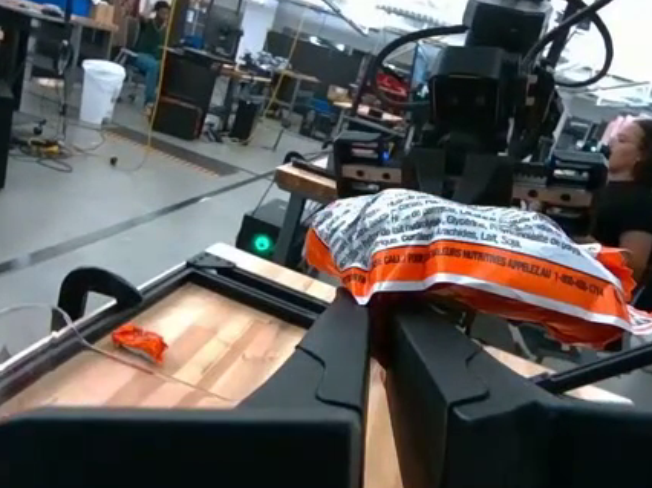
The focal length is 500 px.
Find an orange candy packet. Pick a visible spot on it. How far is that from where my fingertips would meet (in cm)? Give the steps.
Where the fingertips would meet: pixel (376, 312), depth ≈ 11.0 cm
Orange candy packet: pixel (138, 341), depth ≈ 55.4 cm
Ahead = object depth - fingertip depth = 55.4 - 11.0 = 44.4 cm
Right of the fingertips ≈ -22.5 cm
Down from the fingertips ≈ 11.1 cm
Total distance = √(ahead² + right² + down²) = √(44.4² + (-22.5)² + 11.1²) = 51.0 cm
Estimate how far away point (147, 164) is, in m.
4.439
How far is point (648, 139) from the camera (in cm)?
183.9
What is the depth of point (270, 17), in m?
5.422
